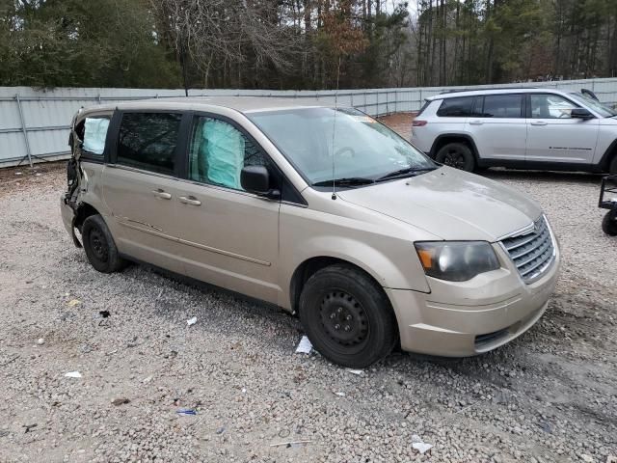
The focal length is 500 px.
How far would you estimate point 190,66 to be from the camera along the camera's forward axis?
2334 centimetres

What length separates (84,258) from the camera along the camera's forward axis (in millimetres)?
5891

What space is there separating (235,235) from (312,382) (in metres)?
1.20

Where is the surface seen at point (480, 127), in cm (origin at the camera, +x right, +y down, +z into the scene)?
(329, -198, 964)

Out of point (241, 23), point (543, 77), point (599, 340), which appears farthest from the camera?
point (543, 77)

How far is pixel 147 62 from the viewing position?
19500 mm

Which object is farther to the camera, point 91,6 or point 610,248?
point 91,6

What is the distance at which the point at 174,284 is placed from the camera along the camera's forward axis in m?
5.00

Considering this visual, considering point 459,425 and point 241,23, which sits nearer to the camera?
point 459,425

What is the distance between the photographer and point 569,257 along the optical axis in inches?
211

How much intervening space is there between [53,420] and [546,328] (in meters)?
3.45

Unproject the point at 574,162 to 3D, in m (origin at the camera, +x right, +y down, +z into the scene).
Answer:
(4.70, -1.22, 8.92)

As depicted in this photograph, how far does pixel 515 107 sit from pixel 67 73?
12183 millimetres

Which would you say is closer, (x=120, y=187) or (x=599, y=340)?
(x=599, y=340)

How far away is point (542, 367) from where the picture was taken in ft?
10.9

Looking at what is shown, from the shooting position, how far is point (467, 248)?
115 inches

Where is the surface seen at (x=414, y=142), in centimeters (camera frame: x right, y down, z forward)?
(223, -188, 1065)

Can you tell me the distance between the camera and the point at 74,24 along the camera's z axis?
1535 cm

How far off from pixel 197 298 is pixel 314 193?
1874 mm

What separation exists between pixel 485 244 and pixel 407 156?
1515 millimetres

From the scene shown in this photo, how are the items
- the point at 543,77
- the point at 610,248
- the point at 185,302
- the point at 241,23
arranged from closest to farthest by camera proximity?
1. the point at 185,302
2. the point at 610,248
3. the point at 241,23
4. the point at 543,77

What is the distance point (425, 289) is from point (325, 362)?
38.4 inches

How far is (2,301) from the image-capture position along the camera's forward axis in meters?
4.78
